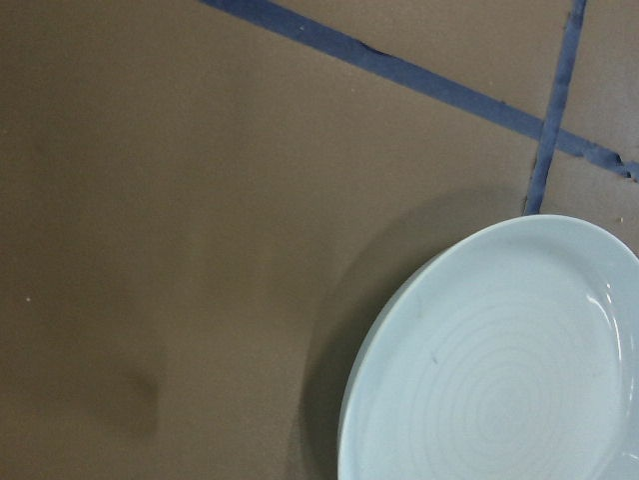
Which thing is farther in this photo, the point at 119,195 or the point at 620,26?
the point at 620,26

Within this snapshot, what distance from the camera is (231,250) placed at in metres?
0.17

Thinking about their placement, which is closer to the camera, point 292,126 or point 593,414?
point 292,126

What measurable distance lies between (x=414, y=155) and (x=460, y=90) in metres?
0.04

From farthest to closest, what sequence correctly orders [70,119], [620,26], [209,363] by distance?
[620,26], [209,363], [70,119]

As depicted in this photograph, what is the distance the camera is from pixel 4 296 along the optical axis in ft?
0.47

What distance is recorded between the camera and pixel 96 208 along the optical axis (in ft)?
0.50

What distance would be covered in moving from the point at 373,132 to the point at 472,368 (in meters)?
0.11

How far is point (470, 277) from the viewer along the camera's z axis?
202 millimetres

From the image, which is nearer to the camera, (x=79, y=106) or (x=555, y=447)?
(x=79, y=106)

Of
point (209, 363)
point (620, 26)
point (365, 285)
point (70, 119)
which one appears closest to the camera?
point (70, 119)

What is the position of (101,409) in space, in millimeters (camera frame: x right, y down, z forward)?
(-74, 56, 157)

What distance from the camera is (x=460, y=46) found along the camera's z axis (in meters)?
0.20

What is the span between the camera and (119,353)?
15.8 centimetres

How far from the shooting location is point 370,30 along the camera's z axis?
180mm

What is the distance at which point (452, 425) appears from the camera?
0.684ft

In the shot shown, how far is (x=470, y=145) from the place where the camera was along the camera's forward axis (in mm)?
202

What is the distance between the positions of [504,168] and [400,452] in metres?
0.13

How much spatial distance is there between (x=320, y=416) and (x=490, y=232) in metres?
0.10

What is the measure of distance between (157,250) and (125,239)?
0.01 metres

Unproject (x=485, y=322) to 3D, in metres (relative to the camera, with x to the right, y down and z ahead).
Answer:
(0.075, 0.036, 0.210)

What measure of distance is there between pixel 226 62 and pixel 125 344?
10.3cm

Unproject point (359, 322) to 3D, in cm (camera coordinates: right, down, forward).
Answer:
(1.6, 3.3, 19.0)
